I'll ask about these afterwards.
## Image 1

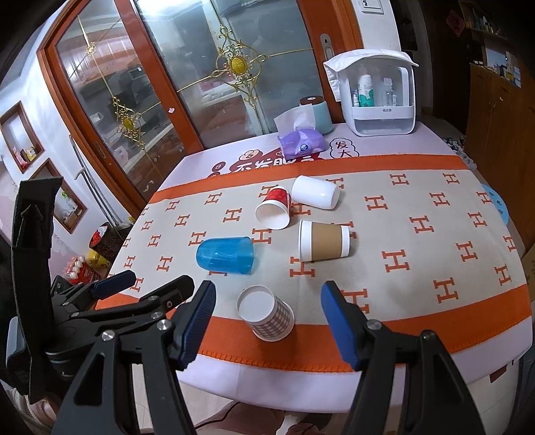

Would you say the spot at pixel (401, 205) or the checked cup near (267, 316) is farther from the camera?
The spot at pixel (401, 205)
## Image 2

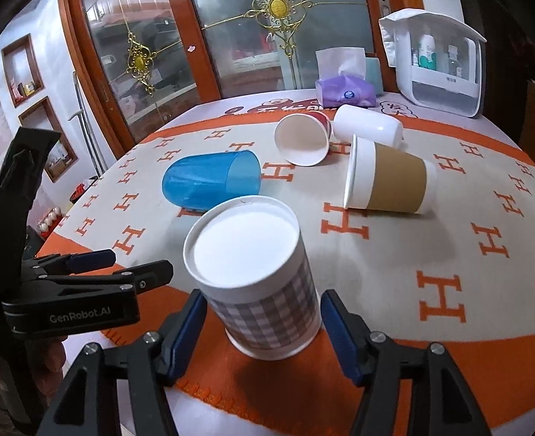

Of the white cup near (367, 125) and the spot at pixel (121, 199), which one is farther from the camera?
The spot at pixel (121, 199)
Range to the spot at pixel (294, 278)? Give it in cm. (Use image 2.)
8.9 cm
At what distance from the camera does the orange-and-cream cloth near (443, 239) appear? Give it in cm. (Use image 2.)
16.1 cm
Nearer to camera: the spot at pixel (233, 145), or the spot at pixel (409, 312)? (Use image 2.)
The spot at pixel (409, 312)
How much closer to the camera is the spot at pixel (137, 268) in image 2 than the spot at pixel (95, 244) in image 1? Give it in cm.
97.8 cm
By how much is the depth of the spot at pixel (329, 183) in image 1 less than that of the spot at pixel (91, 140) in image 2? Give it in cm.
64.7 cm
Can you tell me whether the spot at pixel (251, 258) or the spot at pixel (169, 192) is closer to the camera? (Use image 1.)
The spot at pixel (251, 258)
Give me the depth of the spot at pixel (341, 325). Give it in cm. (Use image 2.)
8.6 cm
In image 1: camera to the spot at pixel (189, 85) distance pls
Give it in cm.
67.8 cm
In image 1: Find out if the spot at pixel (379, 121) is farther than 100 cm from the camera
No
